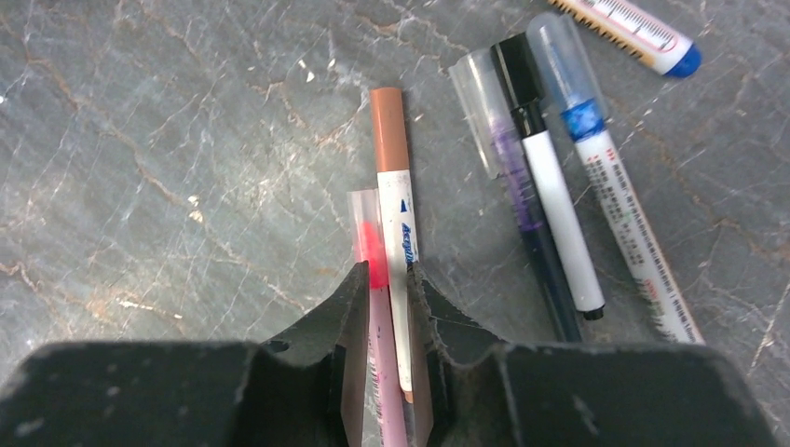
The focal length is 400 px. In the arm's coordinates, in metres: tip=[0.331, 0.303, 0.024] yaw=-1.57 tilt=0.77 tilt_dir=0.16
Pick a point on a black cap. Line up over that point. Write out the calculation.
Black cap: pixel (511, 53)
Going straight down, the gripper lands at: (392, 264)
Offset right in the image ≈ 0.042 m
Offset up in the image ≈ 0.076 m
Image right, in the arm's axes = (cos(yaw), sin(yaw)) = (cos(-1.57), sin(-1.57)) = (0.001, -1.000)
Image up, in the arm's axes = (-sin(yaw), cos(yaw)) = (1.000, 0.001)
Move = offset right × image right + offset up × image up = 0.042 × (0.001, -1.000) + 0.076 × (1.000, 0.001) = (0.076, -0.042) m
Target = tip + move = (0.331, 0.303) + (0.076, -0.042) = (0.407, 0.261) m
Length of the move = √(0.076² + (-0.042)²) = 0.087 m
Lined up to begin with (within 0.02 m)? 0.087 ≥ 0.02, so no
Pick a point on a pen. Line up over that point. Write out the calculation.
Pen: pixel (558, 51)
Going straight down, the gripper lands at: (392, 264)
Offset right in the image ≈ 0.058 m
Offset up in the image ≈ 0.076 m
Image right, in the arm's axes = (cos(yaw), sin(yaw)) = (cos(-1.57), sin(-1.57)) = (0.001, -1.000)
Image up, in the arm's axes = (-sin(yaw), cos(yaw)) = (1.000, 0.001)
Move = offset right × image right + offset up × image up = 0.058 × (0.001, -1.000) + 0.076 × (1.000, 0.001) = (0.076, -0.058) m
Target = tip + move = (0.331, 0.303) + (0.076, -0.058) = (0.407, 0.245) m
Length of the move = √(0.076² + (-0.058)²) = 0.096 m
Lined up to begin with (within 0.02 m)? 0.096 ≥ 0.02, so no
